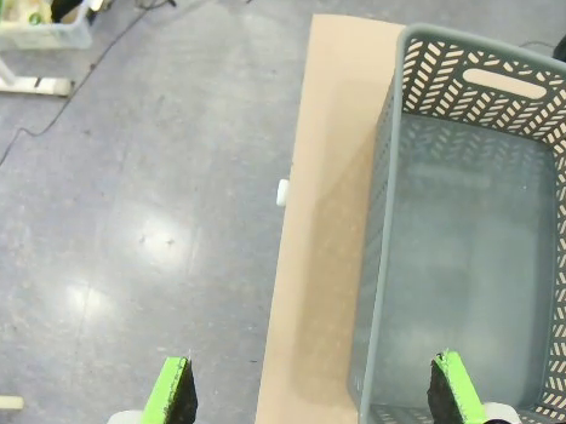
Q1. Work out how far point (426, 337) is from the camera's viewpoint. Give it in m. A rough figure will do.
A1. Its depth is about 0.37 m.

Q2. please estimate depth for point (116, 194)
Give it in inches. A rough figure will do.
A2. About 51 in.

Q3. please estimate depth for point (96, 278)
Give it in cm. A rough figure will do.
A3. Somewhere near 123 cm.

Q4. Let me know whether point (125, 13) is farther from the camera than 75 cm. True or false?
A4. true

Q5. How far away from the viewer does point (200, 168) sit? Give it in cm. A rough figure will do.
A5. Its depth is about 131 cm.

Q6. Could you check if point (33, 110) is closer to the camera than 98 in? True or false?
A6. true

